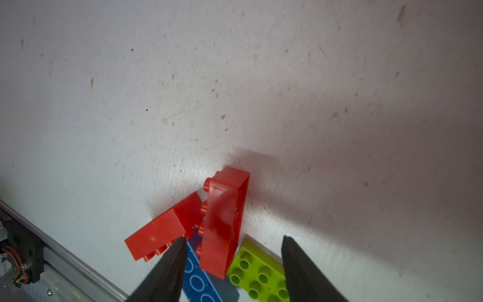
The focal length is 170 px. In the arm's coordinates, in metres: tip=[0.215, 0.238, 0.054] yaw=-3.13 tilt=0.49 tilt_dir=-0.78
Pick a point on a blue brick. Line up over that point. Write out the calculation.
Blue brick: pixel (201, 282)
Spot straight below the gripper: (248, 211)
Error right in the picture ≈ -0.033 m
Error up in the picture ≈ -0.052 m
Picture right, in the arm's axes = (cos(yaw), sin(yaw)) = (cos(-3.13), sin(-3.13)) = (-1.000, -0.012)
Picture up, in the arm's axes = (-sin(yaw), cos(yaw)) = (0.012, -1.000)
Move = error right * picture right + error up * picture up = -0.033 * (-1.000, -0.012) + (-0.052) * (0.012, -1.000) = (0.032, 0.052) m
Goal = tip + move = (0.215, 0.238) + (0.032, 0.052) = (0.247, 0.290) m
Length of the move = sqrt(0.032^2 + 0.052^2) = 0.061 m
Lined up already (within 0.02 m)? 0.061 >= 0.02, so no
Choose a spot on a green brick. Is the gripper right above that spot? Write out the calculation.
Green brick: pixel (258, 272)
Spot straight below the gripper: (248, 211)
Error right in the picture ≈ 0.011 m
Error up in the picture ≈ -0.037 m
Picture right, in the arm's axes = (cos(yaw), sin(yaw)) = (cos(-3.13), sin(-3.13)) = (-1.000, -0.012)
Picture up, in the arm's axes = (-sin(yaw), cos(yaw)) = (0.012, -1.000)
Move = error right * picture right + error up * picture up = 0.011 * (-1.000, -0.012) + (-0.037) * (0.012, -1.000) = (-0.011, 0.037) m
Goal = tip + move = (0.215, 0.238) + (-0.011, 0.037) = (0.204, 0.275) m
Length of the move = sqrt((-0.011)^2 + 0.037^2) = 0.039 m
Lined up (within 0.02 m)? 0.039 >= 0.02, so no
